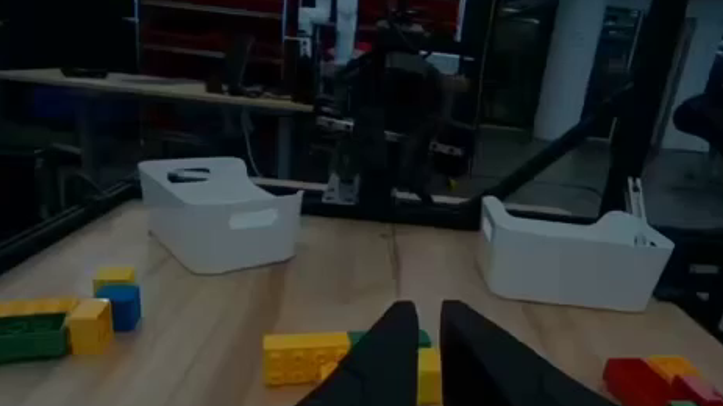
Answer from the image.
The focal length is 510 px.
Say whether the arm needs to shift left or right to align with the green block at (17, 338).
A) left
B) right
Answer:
A
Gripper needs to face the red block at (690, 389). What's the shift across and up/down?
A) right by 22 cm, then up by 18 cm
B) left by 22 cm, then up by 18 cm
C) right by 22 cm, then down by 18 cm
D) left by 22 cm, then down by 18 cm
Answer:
C
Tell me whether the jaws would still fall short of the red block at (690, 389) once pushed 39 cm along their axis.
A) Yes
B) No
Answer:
B
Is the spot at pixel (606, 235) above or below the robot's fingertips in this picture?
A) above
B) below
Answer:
A
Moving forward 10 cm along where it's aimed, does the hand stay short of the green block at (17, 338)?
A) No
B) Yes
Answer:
B
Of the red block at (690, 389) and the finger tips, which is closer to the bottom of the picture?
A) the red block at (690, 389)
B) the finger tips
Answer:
A
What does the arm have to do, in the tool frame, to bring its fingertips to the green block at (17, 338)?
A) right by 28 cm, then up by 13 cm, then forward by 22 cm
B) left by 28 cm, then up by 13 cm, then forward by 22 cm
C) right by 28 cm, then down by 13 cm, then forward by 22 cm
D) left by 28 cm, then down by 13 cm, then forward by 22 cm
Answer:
D
